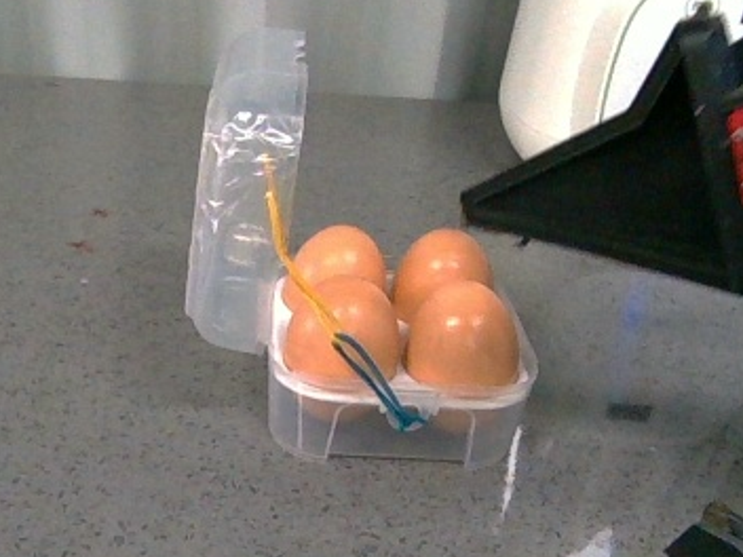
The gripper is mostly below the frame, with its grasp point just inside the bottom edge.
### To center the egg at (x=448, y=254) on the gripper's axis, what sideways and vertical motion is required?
The gripper should go 2.7 inches to the right and 2.6 inches down.

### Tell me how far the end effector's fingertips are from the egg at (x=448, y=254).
About 10.1 inches from the egg at (x=448, y=254).

